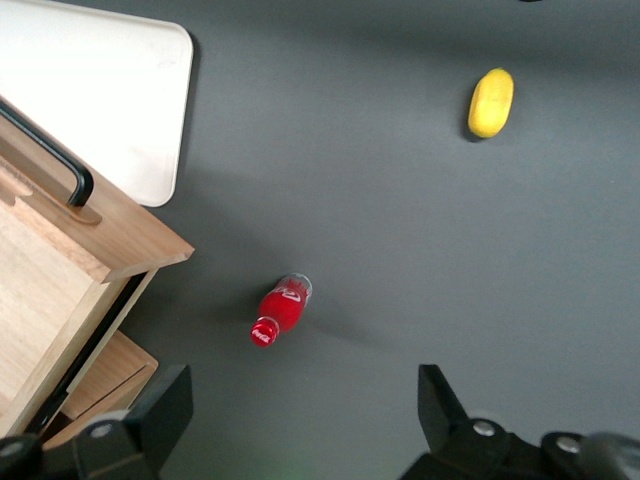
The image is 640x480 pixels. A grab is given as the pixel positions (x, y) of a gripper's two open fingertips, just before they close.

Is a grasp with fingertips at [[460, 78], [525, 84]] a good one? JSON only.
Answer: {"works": true}

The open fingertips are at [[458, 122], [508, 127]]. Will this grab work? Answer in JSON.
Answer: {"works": true}

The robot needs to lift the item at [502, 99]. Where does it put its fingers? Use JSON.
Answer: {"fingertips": [[463, 100], [511, 109]]}

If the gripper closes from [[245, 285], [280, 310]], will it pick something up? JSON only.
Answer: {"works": false, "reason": "slips"}

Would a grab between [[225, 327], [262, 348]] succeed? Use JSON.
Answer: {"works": false, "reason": "slips"}

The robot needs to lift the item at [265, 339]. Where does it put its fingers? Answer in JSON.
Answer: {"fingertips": [[250, 313], [286, 336]]}

